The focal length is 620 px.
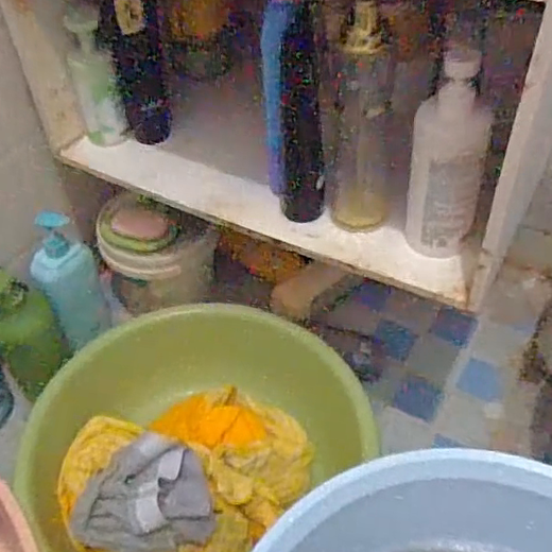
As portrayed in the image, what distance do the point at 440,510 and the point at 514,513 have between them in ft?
0.213

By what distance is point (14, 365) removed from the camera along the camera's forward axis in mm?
886

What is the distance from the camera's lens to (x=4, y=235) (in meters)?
0.868

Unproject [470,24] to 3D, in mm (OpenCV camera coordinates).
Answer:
(160, -207, 509)

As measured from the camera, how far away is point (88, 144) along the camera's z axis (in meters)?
0.809

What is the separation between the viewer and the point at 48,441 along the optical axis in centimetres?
75.7

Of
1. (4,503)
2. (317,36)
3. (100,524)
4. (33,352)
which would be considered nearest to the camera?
(317,36)

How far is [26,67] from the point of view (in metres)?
0.747

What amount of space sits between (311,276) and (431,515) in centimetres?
46.5

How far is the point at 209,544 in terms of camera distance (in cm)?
68.6

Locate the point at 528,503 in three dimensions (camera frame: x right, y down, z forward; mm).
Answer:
(228, 206, 567)

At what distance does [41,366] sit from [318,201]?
52.2 cm

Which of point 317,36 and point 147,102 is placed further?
point 147,102

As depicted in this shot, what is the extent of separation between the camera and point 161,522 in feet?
2.140

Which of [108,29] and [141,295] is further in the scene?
[141,295]

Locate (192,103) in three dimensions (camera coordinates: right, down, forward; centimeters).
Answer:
(-10.6, -21.9, 77.5)

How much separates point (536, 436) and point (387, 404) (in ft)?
0.709

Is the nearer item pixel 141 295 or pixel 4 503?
pixel 4 503

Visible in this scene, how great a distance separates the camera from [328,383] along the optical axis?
786mm

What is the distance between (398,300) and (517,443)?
0.263 m

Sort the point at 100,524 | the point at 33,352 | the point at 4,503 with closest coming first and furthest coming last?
the point at 100,524 < the point at 4,503 < the point at 33,352

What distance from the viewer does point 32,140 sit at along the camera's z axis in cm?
87.2

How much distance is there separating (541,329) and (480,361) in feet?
0.372
